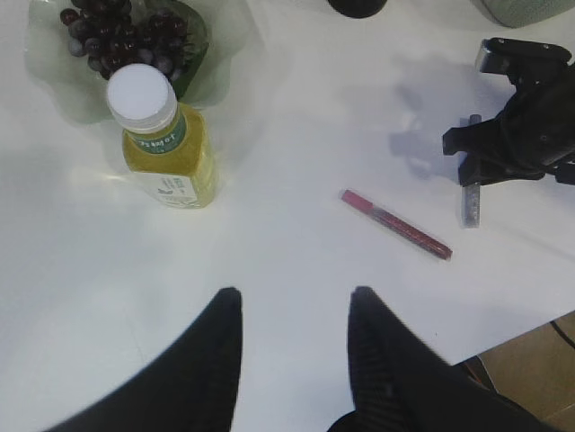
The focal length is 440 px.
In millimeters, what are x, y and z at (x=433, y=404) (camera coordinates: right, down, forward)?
(22, 31, 68)

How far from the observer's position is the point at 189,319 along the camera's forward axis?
1.453 feet

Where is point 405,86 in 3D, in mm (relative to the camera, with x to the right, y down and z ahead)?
(137, -133, 520)

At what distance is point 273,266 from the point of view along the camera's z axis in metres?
0.46

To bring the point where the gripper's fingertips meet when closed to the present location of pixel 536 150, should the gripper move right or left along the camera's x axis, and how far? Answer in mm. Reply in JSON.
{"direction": "right", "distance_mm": 193}

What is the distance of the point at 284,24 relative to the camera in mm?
528

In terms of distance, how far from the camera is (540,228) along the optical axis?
0.49 meters

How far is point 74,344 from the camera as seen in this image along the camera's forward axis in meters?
0.43

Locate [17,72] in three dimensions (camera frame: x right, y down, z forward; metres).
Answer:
(-0.298, -0.141, 0.491)

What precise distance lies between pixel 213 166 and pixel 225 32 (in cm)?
14.9

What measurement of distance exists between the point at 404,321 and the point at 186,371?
41.4 cm

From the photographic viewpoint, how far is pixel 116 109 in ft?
0.90

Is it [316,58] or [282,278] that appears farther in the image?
[316,58]

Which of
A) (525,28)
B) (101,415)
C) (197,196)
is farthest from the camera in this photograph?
(525,28)

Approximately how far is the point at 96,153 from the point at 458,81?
0.42m

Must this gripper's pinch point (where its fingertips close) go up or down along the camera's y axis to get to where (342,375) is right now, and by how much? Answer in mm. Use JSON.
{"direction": "down", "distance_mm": 142}

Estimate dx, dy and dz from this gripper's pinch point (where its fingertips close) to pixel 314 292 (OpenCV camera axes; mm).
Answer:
(25, 64, 337)

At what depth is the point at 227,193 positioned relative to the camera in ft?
1.56

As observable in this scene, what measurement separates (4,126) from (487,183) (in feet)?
1.69

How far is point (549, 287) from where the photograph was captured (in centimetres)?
47.6

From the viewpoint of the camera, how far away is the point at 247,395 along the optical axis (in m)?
0.43

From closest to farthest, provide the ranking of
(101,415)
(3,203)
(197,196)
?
(101,415)
(197,196)
(3,203)

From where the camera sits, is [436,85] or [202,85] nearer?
[202,85]

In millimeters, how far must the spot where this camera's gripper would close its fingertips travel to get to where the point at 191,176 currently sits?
251

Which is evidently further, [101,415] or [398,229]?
[398,229]

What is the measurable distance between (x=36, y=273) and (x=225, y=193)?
20.2 centimetres

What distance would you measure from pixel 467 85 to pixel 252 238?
1.018 feet
